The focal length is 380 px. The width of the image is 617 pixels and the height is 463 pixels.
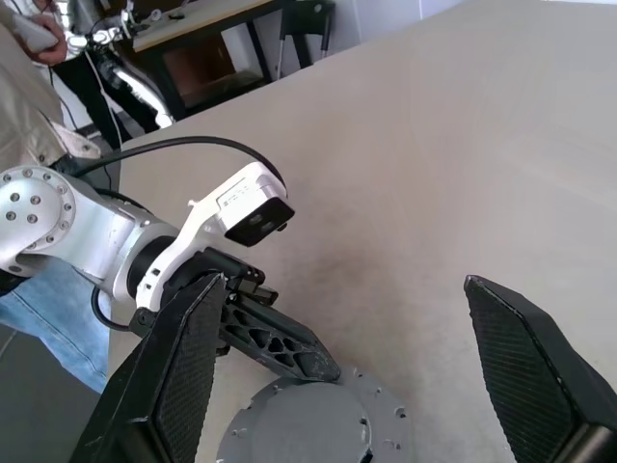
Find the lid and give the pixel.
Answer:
(309, 424)

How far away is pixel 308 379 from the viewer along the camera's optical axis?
17.8cm

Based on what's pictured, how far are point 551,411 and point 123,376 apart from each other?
0.251 feet

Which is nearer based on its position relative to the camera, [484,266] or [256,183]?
[256,183]

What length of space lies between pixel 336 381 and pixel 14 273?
0.660 ft

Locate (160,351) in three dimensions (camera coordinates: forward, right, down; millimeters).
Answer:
(70, -27, 22)

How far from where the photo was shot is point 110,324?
0.308 metres

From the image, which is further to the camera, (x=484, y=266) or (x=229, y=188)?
(x=484, y=266)

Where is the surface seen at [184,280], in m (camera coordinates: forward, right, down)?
(0.198, -0.062, 0.025)

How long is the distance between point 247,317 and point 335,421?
0.208 ft

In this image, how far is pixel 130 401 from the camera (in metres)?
0.061

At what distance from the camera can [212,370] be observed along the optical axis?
88 mm

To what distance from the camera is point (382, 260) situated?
0.319 m

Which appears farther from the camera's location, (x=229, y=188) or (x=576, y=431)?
(x=229, y=188)

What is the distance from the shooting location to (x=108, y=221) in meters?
0.229

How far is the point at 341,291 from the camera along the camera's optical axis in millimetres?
305

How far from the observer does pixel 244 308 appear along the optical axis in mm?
191

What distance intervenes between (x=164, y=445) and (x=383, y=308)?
0.773ft
